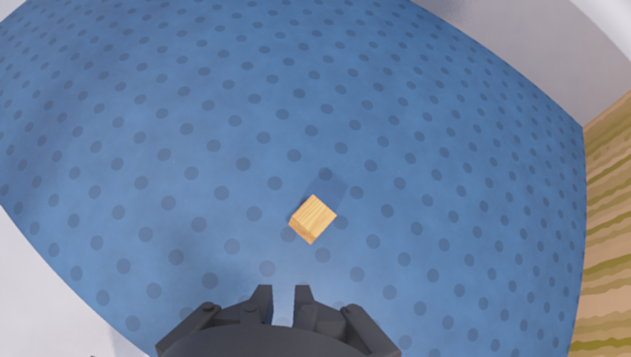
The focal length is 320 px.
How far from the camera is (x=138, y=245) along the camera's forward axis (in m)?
0.335

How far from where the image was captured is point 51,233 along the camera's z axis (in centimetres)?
31.0

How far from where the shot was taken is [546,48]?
1.857 ft

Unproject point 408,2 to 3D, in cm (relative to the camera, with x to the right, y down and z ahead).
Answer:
(22.6, -42.8, 66.6)

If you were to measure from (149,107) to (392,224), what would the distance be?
38.5 cm

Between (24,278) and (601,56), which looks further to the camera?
(24,278)

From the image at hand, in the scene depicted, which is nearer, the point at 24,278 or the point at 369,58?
the point at 369,58

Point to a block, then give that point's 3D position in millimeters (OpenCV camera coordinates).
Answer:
[311, 219], at (-5, 46, 356)

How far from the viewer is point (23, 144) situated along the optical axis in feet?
1.127

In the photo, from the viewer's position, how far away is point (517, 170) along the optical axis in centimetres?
51.0

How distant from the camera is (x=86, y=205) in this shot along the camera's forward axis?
338 mm

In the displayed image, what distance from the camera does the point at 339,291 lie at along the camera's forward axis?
1.195 ft

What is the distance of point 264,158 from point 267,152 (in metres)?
0.010

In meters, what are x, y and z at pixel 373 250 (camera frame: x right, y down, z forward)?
(0.075, 0.092, 0.394)

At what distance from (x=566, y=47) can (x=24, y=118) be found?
3.609ft

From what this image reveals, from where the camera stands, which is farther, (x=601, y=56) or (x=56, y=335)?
(x=56, y=335)

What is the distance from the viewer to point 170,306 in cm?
31.6

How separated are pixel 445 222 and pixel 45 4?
3.117 ft
